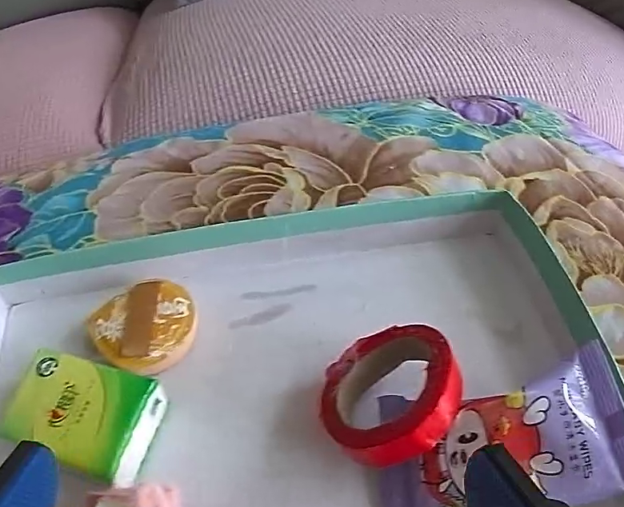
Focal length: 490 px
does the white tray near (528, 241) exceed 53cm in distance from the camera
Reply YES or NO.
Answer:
NO
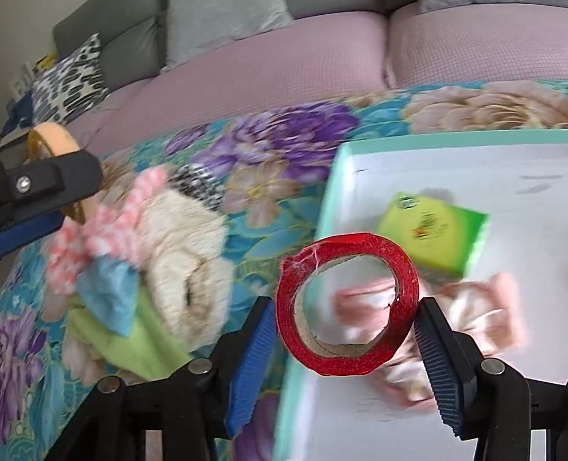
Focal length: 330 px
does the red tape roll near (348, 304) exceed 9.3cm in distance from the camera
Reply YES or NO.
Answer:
YES
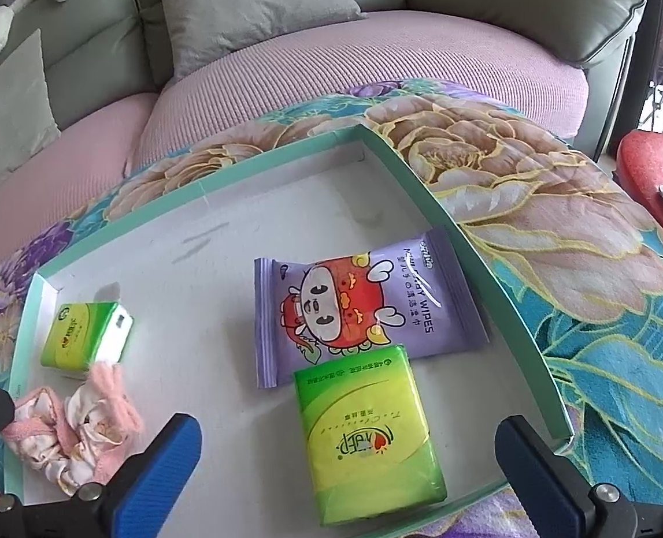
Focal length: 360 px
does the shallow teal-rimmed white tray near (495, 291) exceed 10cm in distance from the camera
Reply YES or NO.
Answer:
YES
